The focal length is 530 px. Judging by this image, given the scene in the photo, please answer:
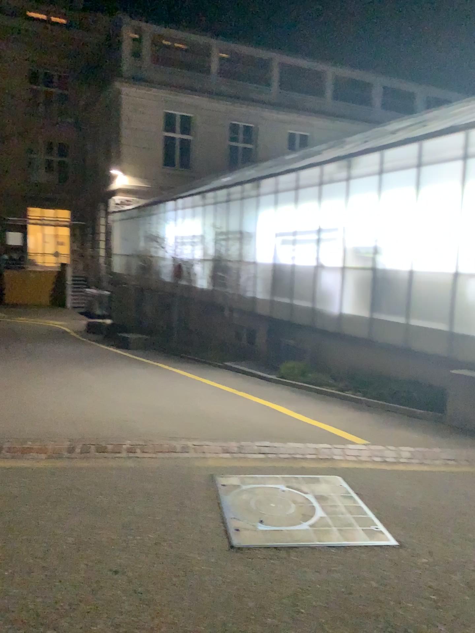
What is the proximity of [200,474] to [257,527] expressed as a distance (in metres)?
0.93

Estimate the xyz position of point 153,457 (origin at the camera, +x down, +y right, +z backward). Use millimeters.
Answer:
(1284, -721, -4555)

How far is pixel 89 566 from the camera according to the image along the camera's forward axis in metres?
2.93

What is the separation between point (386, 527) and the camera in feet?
11.8

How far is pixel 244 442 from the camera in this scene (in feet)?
16.3

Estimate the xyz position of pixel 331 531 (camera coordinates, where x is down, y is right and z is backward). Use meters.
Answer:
(1.46, 0.62, -3.45)

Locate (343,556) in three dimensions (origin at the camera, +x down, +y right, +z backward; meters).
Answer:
(1.49, 0.65, -3.17)

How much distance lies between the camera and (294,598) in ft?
9.02

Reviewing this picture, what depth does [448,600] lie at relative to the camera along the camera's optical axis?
9.19 ft

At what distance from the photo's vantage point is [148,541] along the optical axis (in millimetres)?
3211

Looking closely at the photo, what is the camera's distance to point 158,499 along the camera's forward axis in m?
3.79

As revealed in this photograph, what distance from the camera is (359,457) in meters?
4.83

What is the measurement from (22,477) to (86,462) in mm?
521

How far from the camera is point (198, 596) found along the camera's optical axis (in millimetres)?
2723
